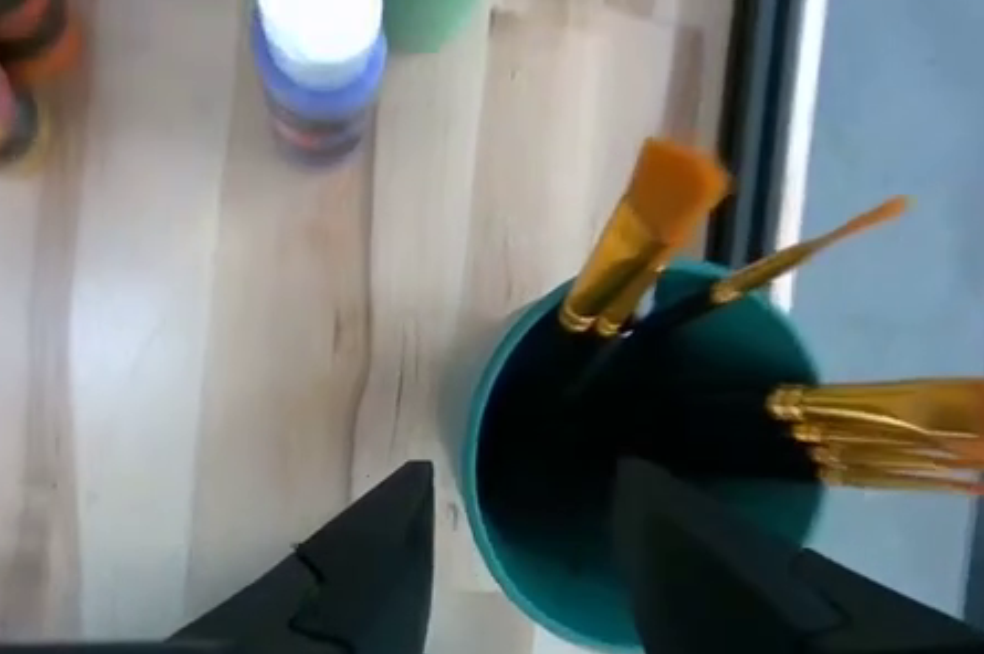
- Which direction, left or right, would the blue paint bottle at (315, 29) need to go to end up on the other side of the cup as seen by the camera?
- right
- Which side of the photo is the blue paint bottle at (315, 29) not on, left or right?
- right
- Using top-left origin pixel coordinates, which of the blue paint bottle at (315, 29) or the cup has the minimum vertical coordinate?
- the blue paint bottle
